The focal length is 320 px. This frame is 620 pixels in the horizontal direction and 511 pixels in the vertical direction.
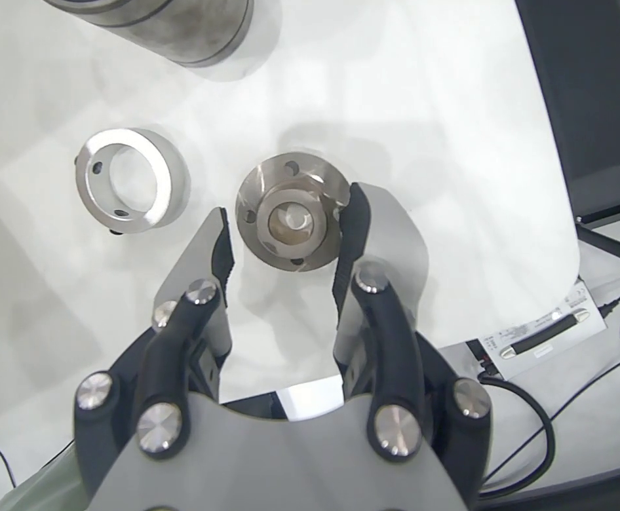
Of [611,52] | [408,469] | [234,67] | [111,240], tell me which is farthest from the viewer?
[611,52]

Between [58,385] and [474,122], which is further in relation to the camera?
[58,385]

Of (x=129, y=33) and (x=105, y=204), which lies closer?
(x=129, y=33)

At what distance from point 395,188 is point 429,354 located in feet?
0.262

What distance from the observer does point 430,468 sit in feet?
0.193

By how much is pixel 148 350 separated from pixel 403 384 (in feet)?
0.196

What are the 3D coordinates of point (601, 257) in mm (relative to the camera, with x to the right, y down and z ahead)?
(680, 10, 728)

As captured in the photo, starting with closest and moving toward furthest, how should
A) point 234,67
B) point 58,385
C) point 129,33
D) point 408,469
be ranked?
point 408,469 → point 129,33 → point 234,67 → point 58,385

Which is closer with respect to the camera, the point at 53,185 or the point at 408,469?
the point at 408,469

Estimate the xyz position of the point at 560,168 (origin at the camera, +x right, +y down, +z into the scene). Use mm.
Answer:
(108, -37, 132)

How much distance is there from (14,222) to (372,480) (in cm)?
22.1

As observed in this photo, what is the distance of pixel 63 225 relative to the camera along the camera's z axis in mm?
161

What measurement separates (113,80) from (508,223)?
0.648ft

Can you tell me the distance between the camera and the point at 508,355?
0.743 meters

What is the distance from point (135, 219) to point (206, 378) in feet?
0.335

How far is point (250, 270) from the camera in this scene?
0.161m

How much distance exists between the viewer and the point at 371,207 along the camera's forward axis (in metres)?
0.106

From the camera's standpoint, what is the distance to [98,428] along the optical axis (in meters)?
0.066

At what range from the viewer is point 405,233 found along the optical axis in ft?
0.326

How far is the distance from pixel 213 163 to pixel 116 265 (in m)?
0.083

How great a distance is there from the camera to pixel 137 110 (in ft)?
0.447

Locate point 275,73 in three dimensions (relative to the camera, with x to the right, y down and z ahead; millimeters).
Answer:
(-16, -79, 126)

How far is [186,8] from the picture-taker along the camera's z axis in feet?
0.260
